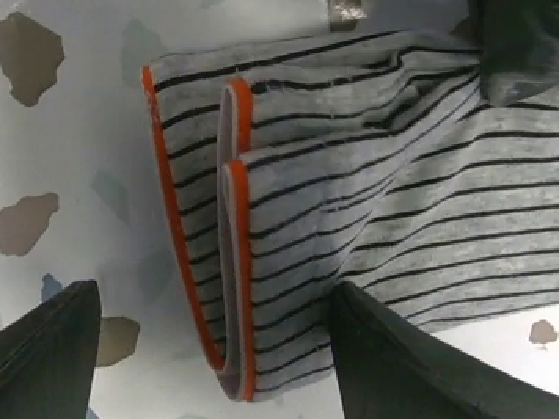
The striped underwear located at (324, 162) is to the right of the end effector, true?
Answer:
yep
